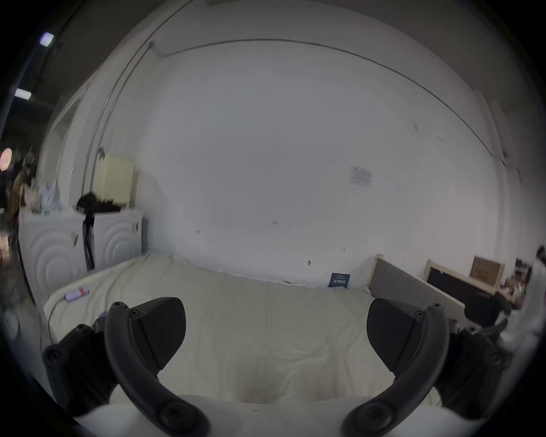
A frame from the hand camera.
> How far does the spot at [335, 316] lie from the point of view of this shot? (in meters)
0.81 meters
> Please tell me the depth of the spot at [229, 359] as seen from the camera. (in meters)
0.44 meters
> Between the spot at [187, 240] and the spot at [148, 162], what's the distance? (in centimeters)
97 centimeters
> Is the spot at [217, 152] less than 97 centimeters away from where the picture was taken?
no
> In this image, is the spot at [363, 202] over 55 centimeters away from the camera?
yes
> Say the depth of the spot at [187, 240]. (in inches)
53 inches
